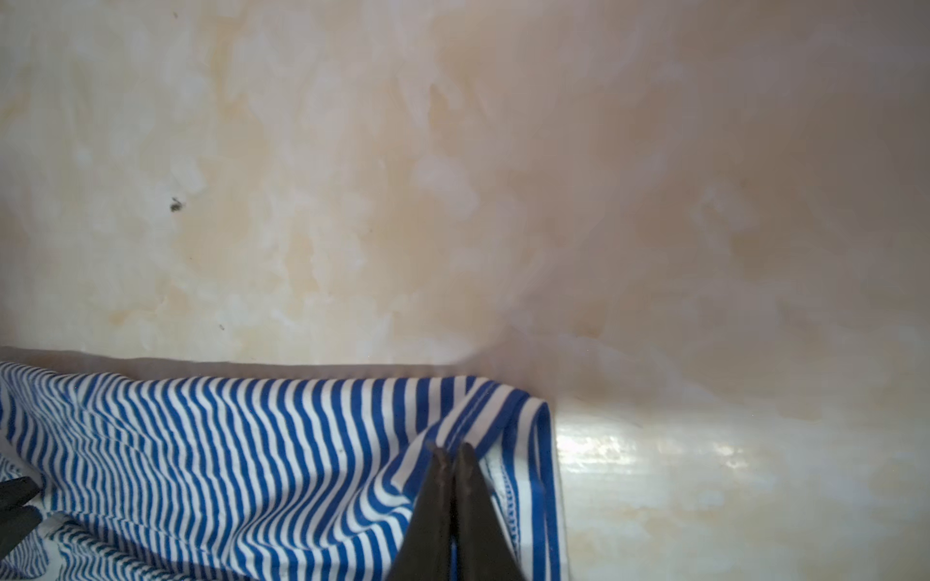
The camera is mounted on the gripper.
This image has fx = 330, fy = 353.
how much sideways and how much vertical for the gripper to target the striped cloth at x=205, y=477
124 mm to the left and 71 mm down

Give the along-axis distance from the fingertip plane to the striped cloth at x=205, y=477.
Approx. 45 mm

